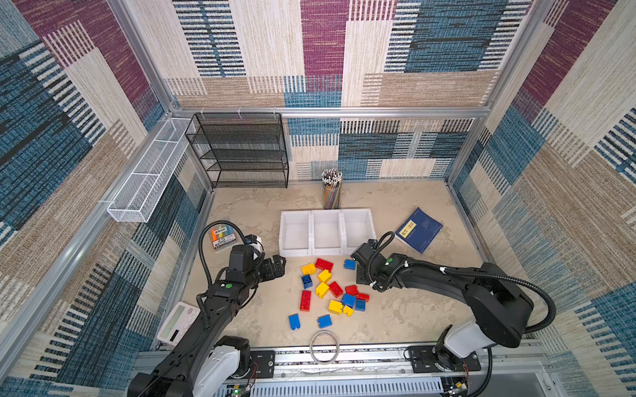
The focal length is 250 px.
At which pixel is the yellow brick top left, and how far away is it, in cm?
(310, 269), 93.2 cm
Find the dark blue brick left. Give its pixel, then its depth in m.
(307, 280), 0.875 m
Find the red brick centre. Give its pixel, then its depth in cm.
(334, 288), 88.4 cm
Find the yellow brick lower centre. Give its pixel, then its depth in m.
(323, 288), 0.871 m
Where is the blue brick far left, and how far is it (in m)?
(294, 321), 0.818 m
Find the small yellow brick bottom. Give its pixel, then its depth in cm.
(346, 310), 83.8 cm
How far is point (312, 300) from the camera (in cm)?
87.5
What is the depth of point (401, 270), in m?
0.602
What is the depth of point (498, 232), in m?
0.952
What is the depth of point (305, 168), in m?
1.204
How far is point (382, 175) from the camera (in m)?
1.256
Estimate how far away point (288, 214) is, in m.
1.011
